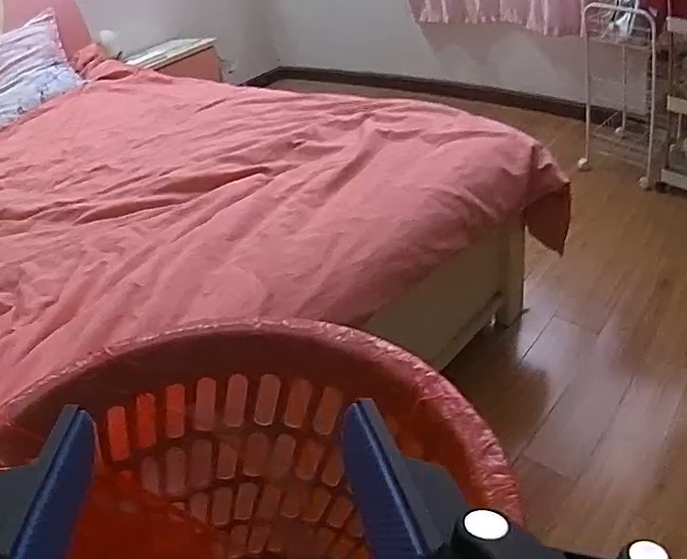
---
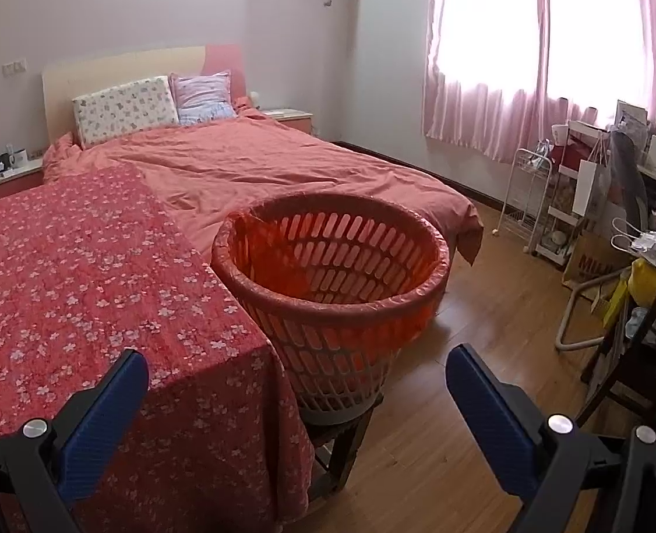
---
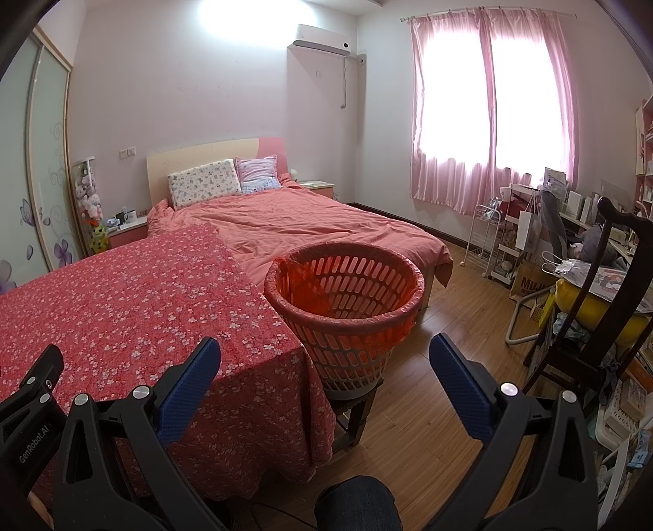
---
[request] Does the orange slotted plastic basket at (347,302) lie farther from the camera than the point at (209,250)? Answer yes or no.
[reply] Yes
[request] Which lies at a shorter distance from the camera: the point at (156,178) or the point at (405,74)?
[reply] The point at (156,178) sits closer.
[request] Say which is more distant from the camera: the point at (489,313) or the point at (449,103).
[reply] The farther one is the point at (449,103).
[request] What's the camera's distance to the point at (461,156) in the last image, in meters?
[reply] 2.0 meters or so.
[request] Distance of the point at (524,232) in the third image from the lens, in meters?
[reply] I'd say 1.3 meters.
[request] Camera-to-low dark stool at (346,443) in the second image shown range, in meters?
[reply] It's 0.7 meters away.
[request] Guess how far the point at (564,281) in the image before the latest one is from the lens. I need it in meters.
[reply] Looks like 1.6 meters.
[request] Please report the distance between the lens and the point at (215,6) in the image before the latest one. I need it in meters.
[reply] 2.0 meters, roughly.
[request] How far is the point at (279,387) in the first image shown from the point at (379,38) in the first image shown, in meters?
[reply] Close to 2.6 meters.
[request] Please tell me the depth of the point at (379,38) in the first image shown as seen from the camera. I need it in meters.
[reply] It's roughly 2.6 meters from the lens.
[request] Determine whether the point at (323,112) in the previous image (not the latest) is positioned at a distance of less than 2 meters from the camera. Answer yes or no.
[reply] No
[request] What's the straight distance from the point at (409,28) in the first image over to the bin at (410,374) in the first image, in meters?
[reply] Estimated: 2.5 meters.
